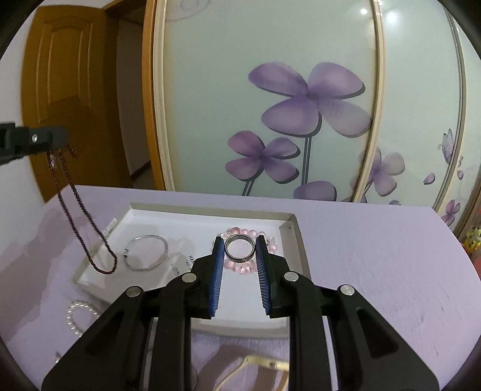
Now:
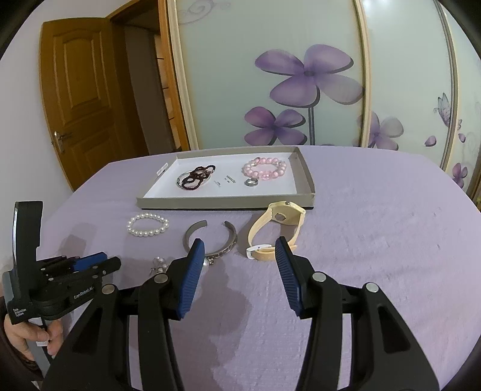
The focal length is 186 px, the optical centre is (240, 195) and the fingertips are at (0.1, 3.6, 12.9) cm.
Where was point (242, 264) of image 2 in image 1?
out of view
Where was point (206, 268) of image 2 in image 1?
out of view
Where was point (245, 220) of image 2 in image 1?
[210, 352]
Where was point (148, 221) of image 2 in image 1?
[87, 314]
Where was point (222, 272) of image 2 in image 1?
out of view
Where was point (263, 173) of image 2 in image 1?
[241, 260]
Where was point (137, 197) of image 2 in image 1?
[73, 279]
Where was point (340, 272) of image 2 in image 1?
out of view
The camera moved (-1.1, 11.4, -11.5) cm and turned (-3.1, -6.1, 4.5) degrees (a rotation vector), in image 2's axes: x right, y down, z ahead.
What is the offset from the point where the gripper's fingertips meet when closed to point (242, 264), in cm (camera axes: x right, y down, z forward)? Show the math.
Same point in image 1: out of view, so can't triangulate
Depth by eye: about 19.7 cm
Right of the camera: about 0.3 cm
Down from the camera: about 7.7 cm
Offset = (right, down, depth) - fingertips = (0.3, 7.7, 19.7) - (0.1, 3.6, 12.9) = (0.2, 4.1, 6.8) cm
Would the fingertips close on that exact spot? no
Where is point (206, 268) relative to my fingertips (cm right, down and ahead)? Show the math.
Same point in image 1: out of view, so can't triangulate
Depth by eye: about 19.7 cm
Right of the camera: about -3.9 cm
Down from the camera: about 8.3 cm
Offset = (right, down, depth) - fingertips = (-3.9, 8.3, 19.7) - (0.1, 3.6, 12.9) = (-4.0, 4.7, 6.8) cm
Would the fingertips close on that exact spot? no
